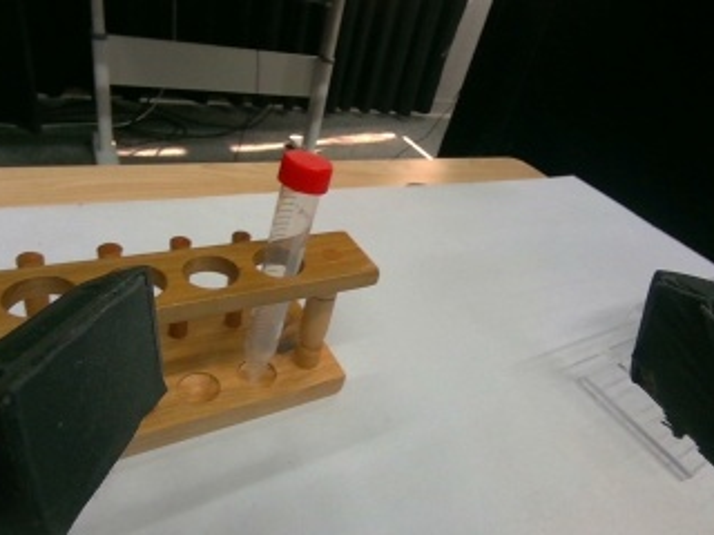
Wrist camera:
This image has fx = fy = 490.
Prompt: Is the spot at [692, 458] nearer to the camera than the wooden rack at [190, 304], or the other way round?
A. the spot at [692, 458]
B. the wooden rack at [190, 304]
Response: B

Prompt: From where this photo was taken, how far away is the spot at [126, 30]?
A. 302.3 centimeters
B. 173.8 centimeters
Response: B

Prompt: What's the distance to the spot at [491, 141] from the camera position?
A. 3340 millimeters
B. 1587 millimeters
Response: B

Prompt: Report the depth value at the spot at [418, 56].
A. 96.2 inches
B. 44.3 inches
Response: A

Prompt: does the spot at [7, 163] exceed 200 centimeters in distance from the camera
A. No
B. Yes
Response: A

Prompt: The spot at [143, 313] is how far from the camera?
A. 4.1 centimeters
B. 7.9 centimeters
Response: B

